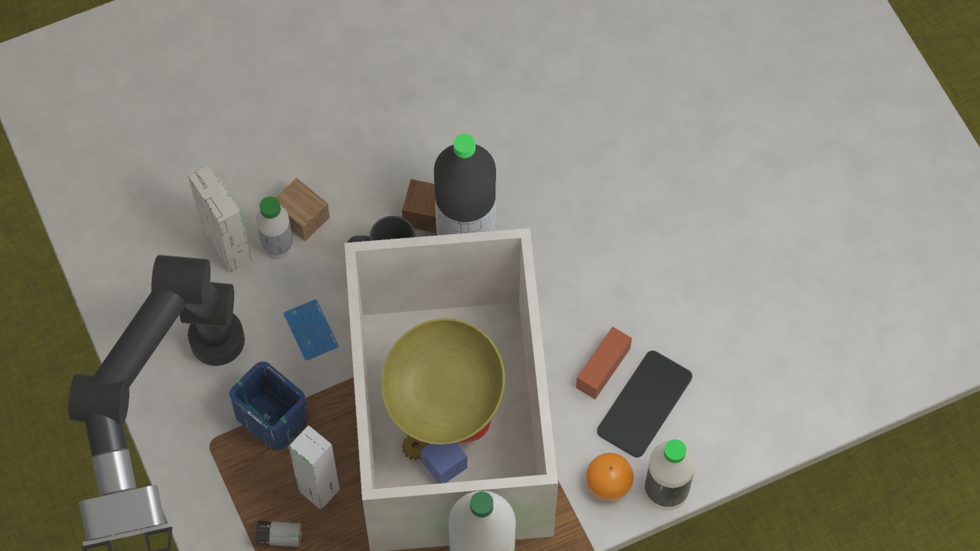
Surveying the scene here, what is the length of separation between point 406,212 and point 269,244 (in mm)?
210

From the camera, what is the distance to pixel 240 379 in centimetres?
311.9

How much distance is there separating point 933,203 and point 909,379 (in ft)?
0.971

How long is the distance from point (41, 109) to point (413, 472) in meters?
0.839

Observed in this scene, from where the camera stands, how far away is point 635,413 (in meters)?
3.173

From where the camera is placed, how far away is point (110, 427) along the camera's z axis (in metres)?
2.837

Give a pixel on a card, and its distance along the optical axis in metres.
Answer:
(311, 330), 3.237 metres

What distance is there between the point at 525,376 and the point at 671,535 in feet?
2.883

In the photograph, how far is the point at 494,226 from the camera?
127.27 inches

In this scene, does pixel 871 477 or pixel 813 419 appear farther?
pixel 871 477

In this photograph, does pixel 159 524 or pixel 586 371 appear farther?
pixel 586 371

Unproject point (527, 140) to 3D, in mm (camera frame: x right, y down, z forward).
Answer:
(57, -208, 3375)

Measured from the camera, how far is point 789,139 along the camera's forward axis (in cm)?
337.7

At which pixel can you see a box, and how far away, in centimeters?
[314, 467], 296.7 centimeters

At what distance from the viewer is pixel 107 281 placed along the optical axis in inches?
128.81

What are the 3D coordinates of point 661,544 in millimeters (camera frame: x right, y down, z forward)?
(311, 487, 3965)

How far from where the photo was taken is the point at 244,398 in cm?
315.8

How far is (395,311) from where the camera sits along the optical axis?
3245 millimetres
